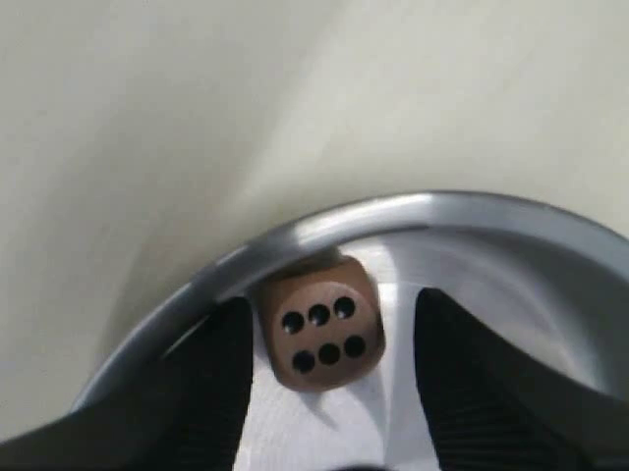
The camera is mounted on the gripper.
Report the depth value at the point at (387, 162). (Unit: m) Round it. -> roughly 0.14 m
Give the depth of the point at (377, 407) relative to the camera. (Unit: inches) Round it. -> roughly 6 in
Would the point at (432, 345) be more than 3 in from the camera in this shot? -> yes
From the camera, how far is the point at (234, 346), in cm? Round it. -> roughly 10 cm
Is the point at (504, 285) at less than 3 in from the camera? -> no
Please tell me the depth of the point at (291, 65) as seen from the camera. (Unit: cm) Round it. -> roughly 14 cm
